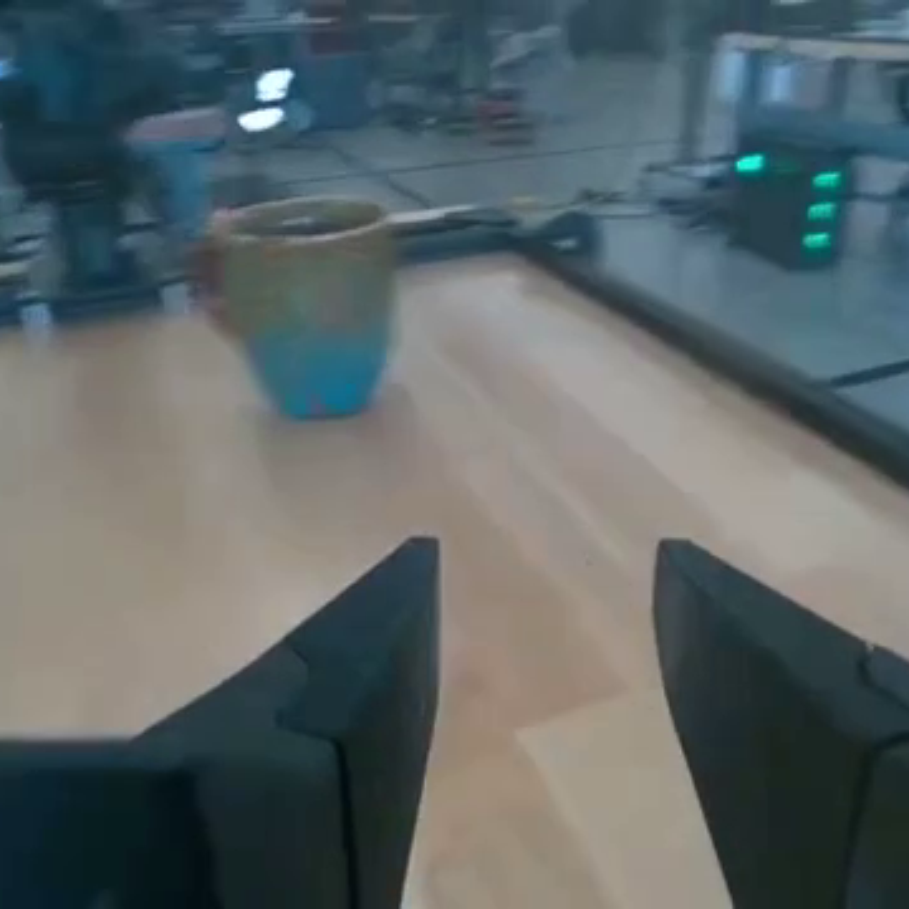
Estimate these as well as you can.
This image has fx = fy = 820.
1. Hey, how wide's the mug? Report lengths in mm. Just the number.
105
